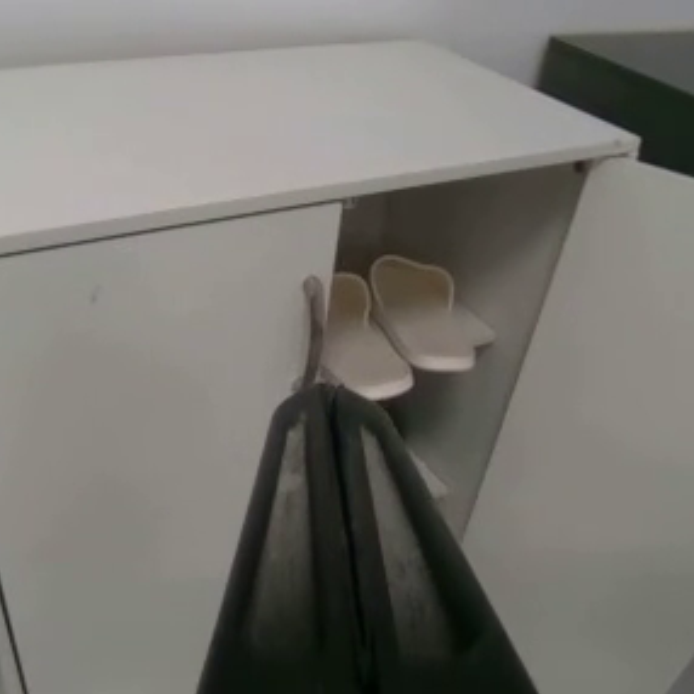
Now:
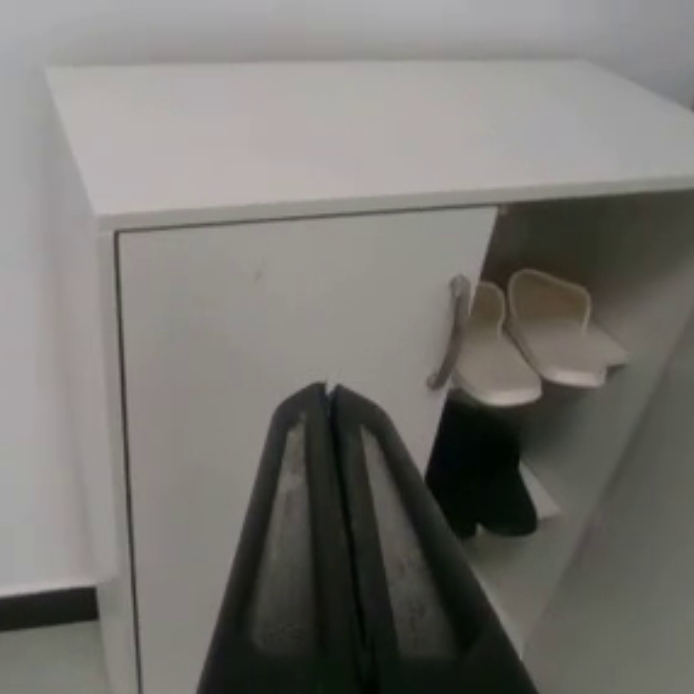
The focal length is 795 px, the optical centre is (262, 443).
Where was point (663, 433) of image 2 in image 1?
[536, 407]
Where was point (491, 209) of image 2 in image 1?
[335, 206]
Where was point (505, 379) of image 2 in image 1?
[376, 373]
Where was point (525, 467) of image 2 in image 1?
[411, 451]
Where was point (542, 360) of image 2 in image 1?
[411, 348]
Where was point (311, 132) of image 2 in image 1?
[141, 137]
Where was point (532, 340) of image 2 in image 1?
[400, 328]
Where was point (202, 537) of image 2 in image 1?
[77, 575]
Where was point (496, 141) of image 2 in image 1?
[335, 133]
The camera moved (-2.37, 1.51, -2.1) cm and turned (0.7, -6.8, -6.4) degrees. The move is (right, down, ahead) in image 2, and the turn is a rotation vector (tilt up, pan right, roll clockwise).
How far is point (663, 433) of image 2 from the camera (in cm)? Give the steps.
Match in image 1: (536, 407)
Lens distortion: small
Corrected for the turn = (536, 407) rotated by (-0.7, 6.8, 6.4) degrees = (648, 453)
Parallax in y = 453 - 433 = 20 px
Pixels from centre = 453 - 443 = 10 px
Depth = (focal length * move down - pixels from centre * move ahead) / parallax = (795 * 1.51 - 10 * (-2.1)) / 20 = (1200.45 - (-21)) / 20 = 1221.45 / 20 = 61.1 cm
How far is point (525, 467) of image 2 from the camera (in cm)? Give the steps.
Match in image 1: (411, 451)
Lens distortion: small
Corrected for the turn = (411, 451) rotated by (-0.7, 6.8, 6.4) degrees = (509, 484)
Parallax in y = 484 - 467 = 17 px
Pixels from centre = 484 - 443 = 41 px
Depth = (focal length * move down - pixels from centre * move ahead) / parallax = (795 * 1.51 - 41 * (-2.1)) / 17 = (1200.45 - (-86.1)) / 17 = 1286.55 / 17 = 75.7 cm
